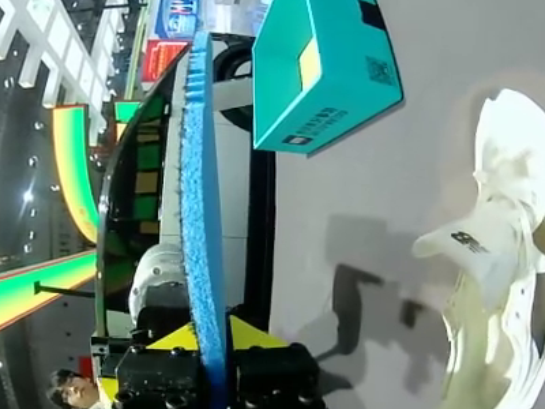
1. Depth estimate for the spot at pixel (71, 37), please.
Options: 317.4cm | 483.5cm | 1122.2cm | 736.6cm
483.5cm
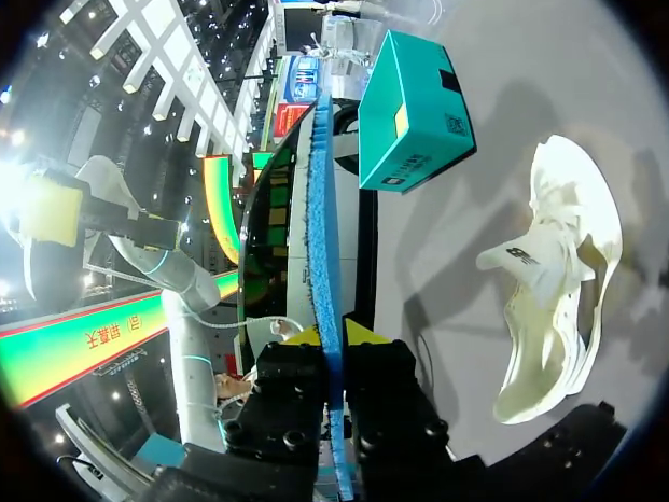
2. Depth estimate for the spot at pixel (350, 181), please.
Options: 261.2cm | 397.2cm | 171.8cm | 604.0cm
261.2cm
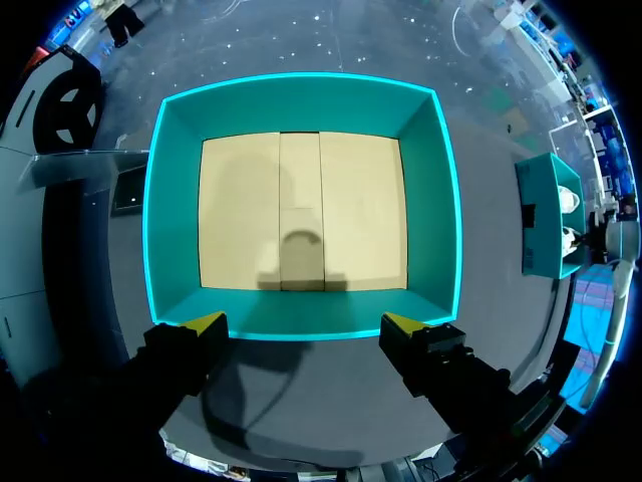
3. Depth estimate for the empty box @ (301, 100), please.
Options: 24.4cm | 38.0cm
24.4cm
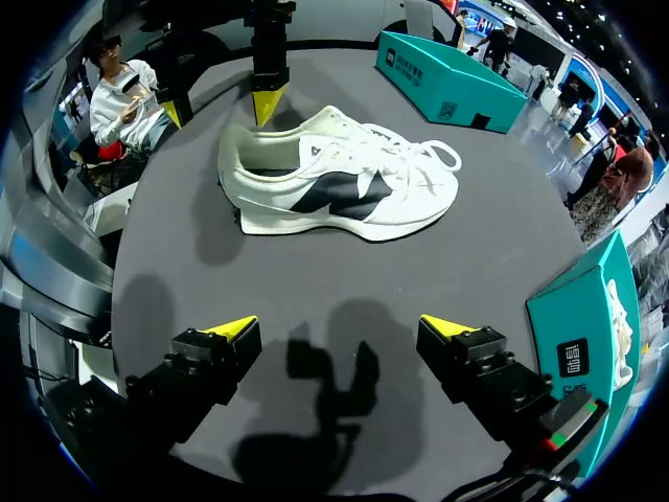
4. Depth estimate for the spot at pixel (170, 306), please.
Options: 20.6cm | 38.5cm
20.6cm
